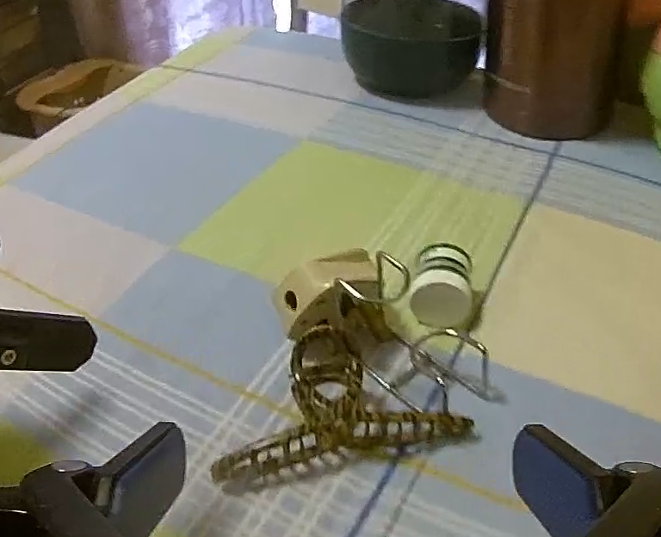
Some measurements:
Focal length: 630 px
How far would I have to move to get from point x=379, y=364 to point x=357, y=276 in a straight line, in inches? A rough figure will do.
About 2 inches, straight-line.
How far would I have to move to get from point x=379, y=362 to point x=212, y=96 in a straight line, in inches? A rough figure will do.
About 13 inches, straight-line.
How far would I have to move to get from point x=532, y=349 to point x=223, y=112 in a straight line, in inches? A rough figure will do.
About 13 inches, straight-line.
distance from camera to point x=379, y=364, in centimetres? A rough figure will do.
The depth is 30 centimetres.
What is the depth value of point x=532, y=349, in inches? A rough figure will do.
12 inches.
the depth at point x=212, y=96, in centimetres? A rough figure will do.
Approximately 54 centimetres.
